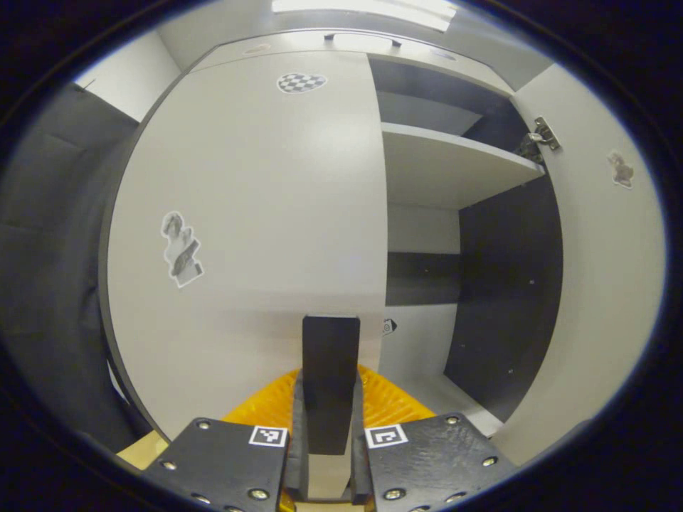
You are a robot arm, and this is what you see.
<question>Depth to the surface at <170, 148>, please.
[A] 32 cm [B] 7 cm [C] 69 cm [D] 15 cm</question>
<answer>[D]</answer>
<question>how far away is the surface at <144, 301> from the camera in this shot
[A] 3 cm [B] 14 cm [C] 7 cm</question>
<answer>[B]</answer>
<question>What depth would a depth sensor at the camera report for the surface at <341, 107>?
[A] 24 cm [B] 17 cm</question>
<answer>[B]</answer>
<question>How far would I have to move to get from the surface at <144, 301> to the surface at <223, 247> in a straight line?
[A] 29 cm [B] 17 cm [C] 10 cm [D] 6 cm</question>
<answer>[C]</answer>
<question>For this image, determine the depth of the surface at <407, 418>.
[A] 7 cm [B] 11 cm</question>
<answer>[A]</answer>
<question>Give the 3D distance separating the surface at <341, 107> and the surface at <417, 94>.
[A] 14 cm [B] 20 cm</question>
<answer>[B]</answer>
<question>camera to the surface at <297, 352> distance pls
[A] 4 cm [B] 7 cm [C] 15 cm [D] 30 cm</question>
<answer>[C]</answer>
